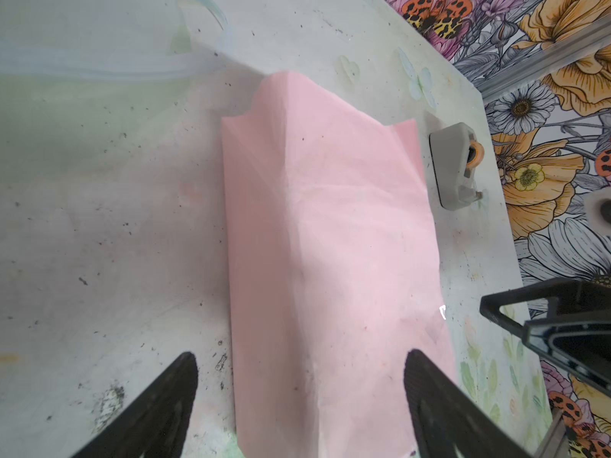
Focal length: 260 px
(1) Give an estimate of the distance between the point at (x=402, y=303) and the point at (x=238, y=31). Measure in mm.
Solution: In the real scene, the point at (x=402, y=303) and the point at (x=238, y=31) are separated by 245 mm, point to point.
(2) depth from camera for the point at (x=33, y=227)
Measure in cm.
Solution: The point at (x=33, y=227) sits 12.4 cm from the camera.
